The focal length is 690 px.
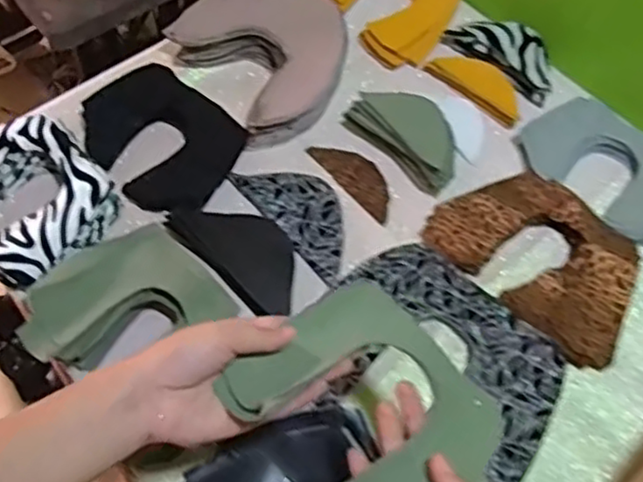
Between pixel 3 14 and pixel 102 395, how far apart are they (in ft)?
4.410

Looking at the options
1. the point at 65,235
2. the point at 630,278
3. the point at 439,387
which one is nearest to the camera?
the point at 439,387

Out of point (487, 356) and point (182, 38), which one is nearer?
point (487, 356)

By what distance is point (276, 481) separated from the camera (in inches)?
21.62

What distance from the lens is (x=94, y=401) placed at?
0.400 metres

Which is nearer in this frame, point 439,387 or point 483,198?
point 439,387

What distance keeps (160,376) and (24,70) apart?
136.3 cm

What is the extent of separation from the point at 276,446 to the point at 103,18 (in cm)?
52.2

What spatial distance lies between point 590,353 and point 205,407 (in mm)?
347

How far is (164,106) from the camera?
2.250 feet

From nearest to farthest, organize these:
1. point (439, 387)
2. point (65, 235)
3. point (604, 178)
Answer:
point (439, 387) < point (65, 235) < point (604, 178)

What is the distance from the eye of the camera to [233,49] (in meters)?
0.720

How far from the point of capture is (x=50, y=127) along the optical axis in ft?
2.057

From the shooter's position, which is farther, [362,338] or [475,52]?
[475,52]

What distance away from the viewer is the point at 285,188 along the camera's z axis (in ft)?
2.225

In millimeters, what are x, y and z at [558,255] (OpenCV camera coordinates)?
(214, 10, 679)

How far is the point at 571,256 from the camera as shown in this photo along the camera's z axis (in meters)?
0.671

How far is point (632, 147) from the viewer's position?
0.707 m

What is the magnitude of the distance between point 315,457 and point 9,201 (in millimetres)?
369

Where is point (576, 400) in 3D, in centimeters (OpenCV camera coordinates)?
(20.3, 12.6, 61.9)

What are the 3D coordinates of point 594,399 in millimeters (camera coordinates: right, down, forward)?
(217, 125, 619)

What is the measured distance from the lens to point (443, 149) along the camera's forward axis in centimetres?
67.2

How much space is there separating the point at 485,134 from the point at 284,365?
1.298 feet
